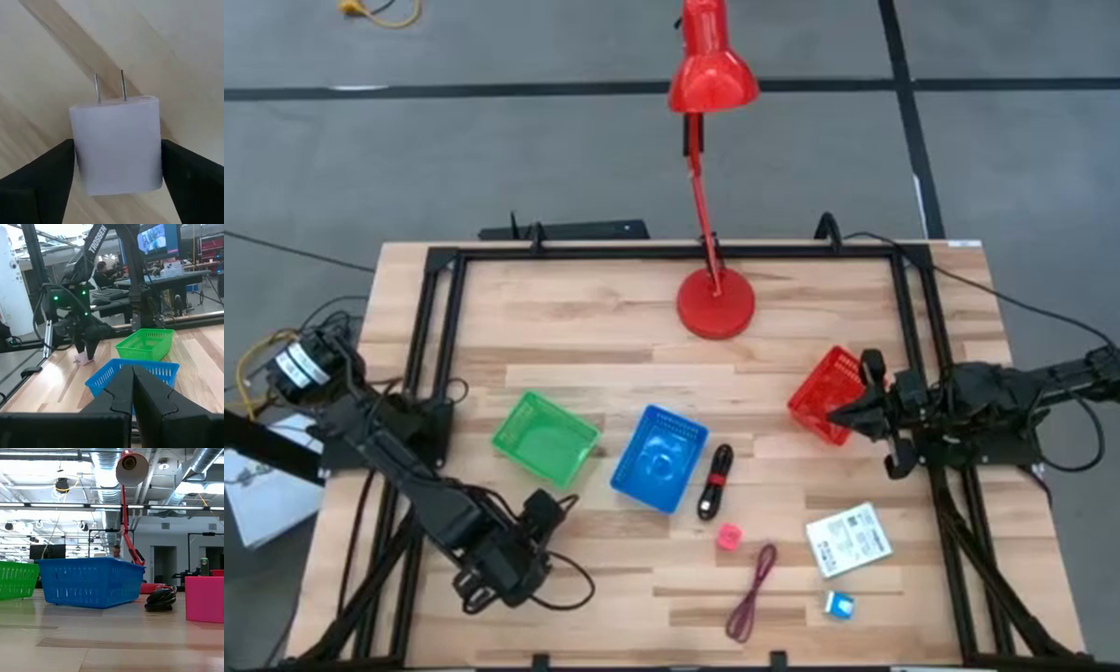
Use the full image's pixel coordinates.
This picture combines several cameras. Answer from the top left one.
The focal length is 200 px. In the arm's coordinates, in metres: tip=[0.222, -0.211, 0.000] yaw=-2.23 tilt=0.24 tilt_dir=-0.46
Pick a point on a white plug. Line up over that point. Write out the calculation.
White plug: at (116, 144)
Where the gripper would land: (119, 149)
Offset right in the picture: about -0.003 m
Offset up in the picture: about 0.008 m
Picture right, in the arm's axes = (cos(yaw), sin(yaw)) = (cos(-2.23), sin(-2.23)) = (-0.612, -0.790)
Picture up, in the arm's axes = (-sin(yaw), cos(yaw)) = (0.790, -0.612)
Move = offset right * picture right + offset up * picture up = -0.003 * (-0.612, -0.790) + 0.008 * (0.790, -0.612) = (0.008, -0.003) m
Target = tip + move = (0.222, -0.211) + (0.008, -0.003) = (0.230, -0.214) m
Distance to move = sqrt(0.008^2 + (-0.003)^2) = 0.009 m
Lined up before the move (within 0.02 m)? 0.009 < 0.02, so yes
